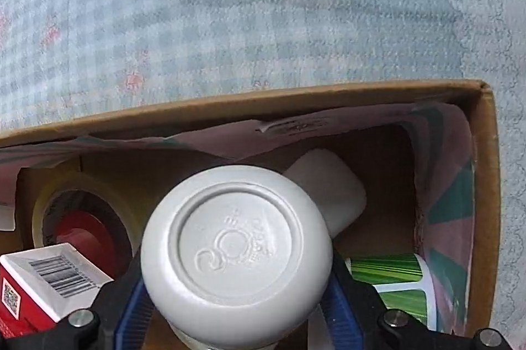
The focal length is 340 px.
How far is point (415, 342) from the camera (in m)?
0.062
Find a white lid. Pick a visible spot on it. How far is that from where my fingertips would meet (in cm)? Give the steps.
Where the fingertips would meet: at (237, 261), depth ≈ 12.9 cm
White lid: at (235, 243), depth ≈ 8.3 cm
Forward = object depth - fingertip depth = 8.3 - 12.9 = -4.6 cm
Right of the fingertips ≈ -0.1 cm
Down from the fingertips ≈ -1.7 cm
Distance = sqrt(forward^2 + right^2 + down^2) = sqrt((-4.6)^2 + (-0.1)^2 + (-1.7)^2) = 4.9 cm
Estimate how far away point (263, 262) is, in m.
0.080
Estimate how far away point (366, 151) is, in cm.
16.7
